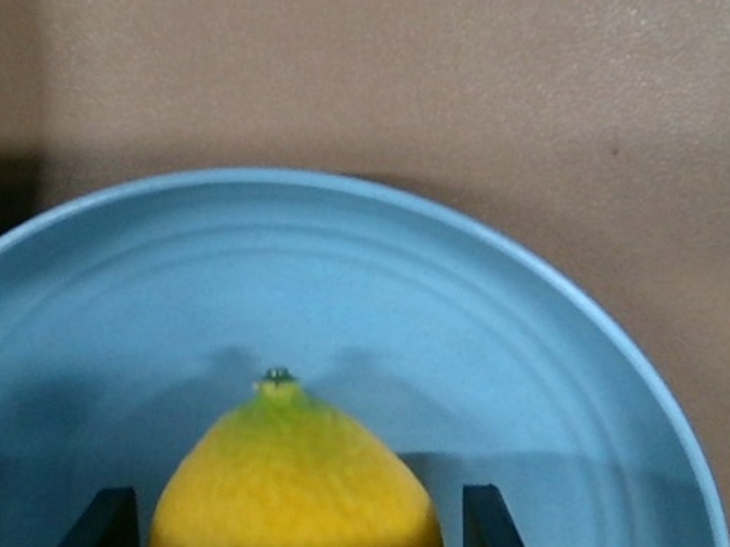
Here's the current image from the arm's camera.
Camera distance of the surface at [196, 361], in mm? 165 mm
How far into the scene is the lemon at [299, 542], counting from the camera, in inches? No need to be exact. 5 in
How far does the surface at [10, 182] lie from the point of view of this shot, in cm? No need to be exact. 17 cm
